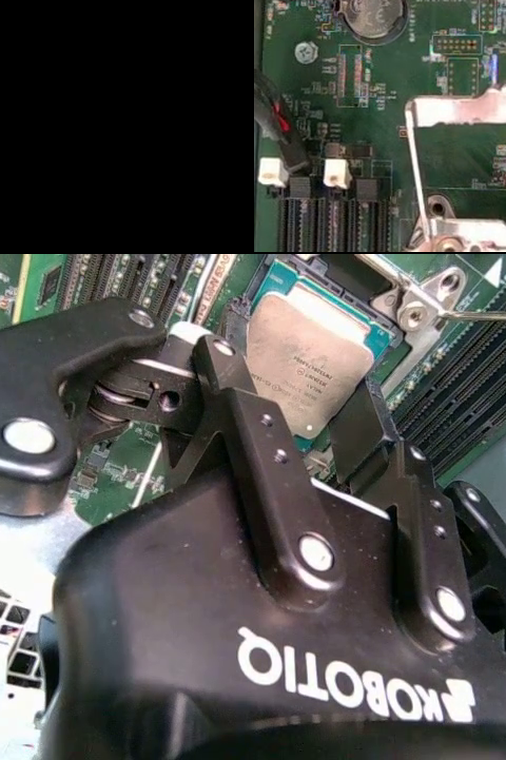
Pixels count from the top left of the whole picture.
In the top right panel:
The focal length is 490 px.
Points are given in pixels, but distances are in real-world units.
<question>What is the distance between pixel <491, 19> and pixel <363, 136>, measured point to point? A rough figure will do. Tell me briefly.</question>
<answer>Best guess: 6 cm.</answer>
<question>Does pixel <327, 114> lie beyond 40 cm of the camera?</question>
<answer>no</answer>
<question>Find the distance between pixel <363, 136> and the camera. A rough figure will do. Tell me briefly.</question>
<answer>Its depth is about 17 cm.</answer>
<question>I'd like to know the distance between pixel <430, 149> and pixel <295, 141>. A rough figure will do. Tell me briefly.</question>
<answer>Best guess: 4 cm.</answer>
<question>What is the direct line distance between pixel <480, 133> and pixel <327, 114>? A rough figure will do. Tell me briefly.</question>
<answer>Approximately 5 cm.</answer>
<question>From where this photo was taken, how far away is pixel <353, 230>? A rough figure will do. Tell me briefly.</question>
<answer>The depth is 17 cm.</answer>
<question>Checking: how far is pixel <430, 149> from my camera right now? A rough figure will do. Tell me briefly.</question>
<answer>16 cm, roughly.</answer>
